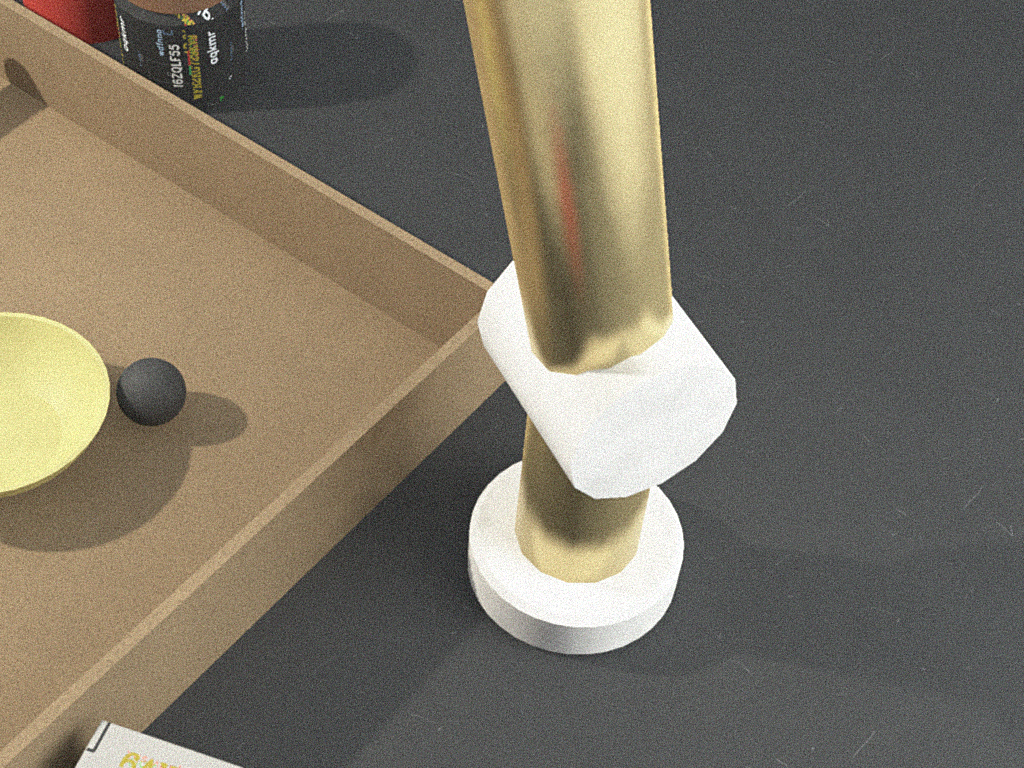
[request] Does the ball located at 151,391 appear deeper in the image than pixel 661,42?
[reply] No.
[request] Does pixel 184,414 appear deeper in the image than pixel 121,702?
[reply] Yes.
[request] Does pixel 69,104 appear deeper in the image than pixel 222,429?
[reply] Yes.
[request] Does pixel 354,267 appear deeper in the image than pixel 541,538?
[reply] Yes.
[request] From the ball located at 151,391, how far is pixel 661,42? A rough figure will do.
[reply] 0.51 m or so.
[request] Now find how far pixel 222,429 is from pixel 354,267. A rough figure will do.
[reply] The distance is about 0.14 m.
